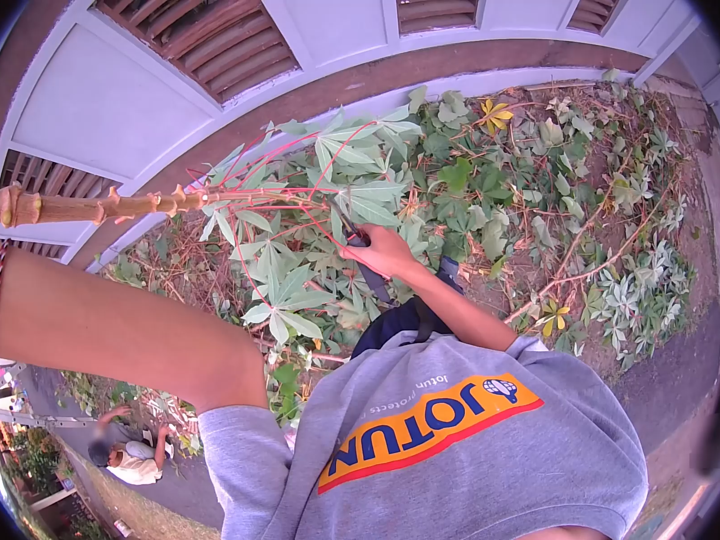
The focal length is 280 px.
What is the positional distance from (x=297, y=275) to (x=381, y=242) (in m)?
0.290

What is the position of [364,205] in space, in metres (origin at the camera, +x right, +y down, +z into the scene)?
(0.009, -0.128, 0.542)

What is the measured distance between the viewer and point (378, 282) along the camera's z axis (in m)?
0.423

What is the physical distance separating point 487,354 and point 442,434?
14.9cm

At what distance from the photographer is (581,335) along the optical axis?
3.995 ft

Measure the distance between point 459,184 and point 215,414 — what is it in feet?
4.425

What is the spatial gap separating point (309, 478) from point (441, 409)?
13.7 cm

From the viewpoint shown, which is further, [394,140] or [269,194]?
[394,140]

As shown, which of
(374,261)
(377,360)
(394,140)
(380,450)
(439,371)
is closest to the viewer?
(380,450)

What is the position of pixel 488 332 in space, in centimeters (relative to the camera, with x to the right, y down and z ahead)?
(18.2, 8.8, 35.4)

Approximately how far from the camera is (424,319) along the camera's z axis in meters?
0.425

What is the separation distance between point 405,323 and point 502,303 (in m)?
1.058

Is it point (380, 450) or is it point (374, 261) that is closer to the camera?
point (380, 450)

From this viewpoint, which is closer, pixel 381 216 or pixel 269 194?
pixel 269 194

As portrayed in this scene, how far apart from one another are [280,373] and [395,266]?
3.958ft

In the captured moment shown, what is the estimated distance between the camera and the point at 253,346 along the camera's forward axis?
9.36 inches

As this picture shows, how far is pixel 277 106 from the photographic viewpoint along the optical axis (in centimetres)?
102.3

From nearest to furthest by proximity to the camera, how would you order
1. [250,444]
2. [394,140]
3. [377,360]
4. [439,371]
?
[250,444], [439,371], [377,360], [394,140]

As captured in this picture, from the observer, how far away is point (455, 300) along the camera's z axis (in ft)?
1.253

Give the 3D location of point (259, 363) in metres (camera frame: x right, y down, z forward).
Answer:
(-0.093, 0.087, 0.237)

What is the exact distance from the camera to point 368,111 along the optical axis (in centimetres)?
117.2

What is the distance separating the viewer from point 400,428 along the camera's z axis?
227mm

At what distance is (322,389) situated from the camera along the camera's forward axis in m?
0.332
